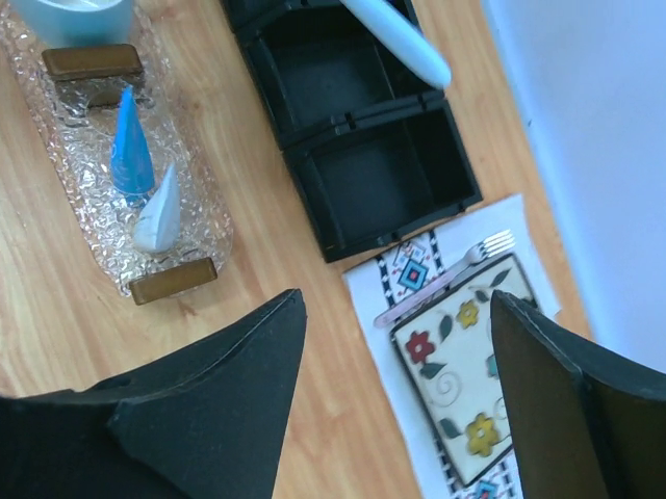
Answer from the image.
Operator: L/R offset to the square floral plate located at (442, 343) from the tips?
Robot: Right 5.5 centimetres
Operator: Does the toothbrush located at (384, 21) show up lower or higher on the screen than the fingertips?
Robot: Higher
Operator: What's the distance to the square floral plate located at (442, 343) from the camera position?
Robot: 52.8 centimetres
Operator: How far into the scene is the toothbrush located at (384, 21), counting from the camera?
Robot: 19.2 centimetres
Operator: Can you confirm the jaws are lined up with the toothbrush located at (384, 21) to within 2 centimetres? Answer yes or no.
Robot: No
